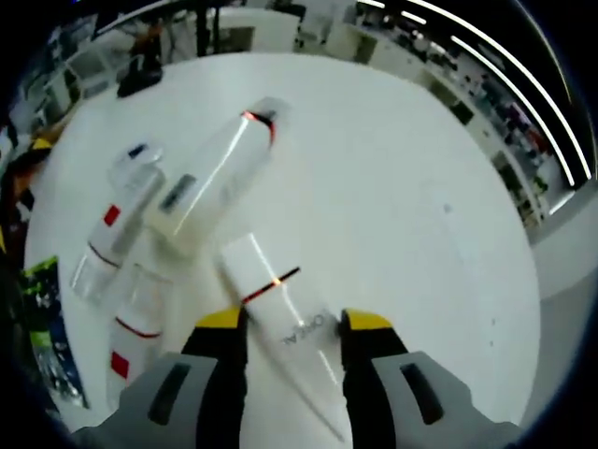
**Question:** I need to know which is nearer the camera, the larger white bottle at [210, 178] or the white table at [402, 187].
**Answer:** The larger white bottle is closest.

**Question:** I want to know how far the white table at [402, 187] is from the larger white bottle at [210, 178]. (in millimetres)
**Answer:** 201 mm

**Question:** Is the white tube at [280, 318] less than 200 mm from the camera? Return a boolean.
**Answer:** True

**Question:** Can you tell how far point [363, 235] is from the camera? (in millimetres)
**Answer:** It's 167 mm away.

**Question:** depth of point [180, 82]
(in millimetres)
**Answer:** It's 227 mm away.

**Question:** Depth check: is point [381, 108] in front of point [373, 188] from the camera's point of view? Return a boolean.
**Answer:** False

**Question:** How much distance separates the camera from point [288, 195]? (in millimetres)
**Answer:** It's about 168 mm away.

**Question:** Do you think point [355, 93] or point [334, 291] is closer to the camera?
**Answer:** It looks like point [334, 291] is nearer.

